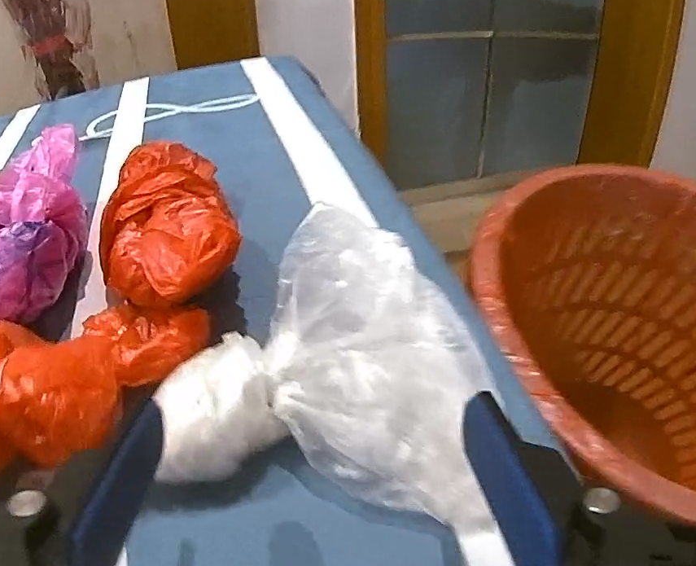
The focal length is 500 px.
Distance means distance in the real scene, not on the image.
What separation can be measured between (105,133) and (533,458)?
0.409 m

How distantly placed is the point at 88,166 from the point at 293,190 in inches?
6.64

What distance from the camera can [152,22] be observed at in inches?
31.00

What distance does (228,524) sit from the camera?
0.472 ft

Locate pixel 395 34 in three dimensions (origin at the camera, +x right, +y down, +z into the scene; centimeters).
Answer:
(13.8, -67.9, 125.1)

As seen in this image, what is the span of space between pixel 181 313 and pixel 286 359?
0.172 feet

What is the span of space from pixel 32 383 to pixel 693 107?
1924 mm

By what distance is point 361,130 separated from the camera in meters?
1.065

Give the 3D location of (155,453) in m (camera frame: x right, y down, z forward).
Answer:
(-0.043, 0.039, 0.103)

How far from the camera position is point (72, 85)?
54.7cm

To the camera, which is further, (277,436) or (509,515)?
(277,436)

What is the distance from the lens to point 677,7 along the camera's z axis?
106.3 centimetres

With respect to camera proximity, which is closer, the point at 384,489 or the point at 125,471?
the point at 125,471

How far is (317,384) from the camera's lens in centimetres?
16.1

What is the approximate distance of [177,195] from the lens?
20.8cm

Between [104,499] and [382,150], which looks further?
[382,150]

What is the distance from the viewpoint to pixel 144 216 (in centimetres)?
20.9

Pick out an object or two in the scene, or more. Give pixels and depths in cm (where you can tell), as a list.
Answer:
- purple bag [26, 243]: 18.0 cm
- clear knotted bag [360, 373]
- orange basket [677, 332]: 37.1 cm
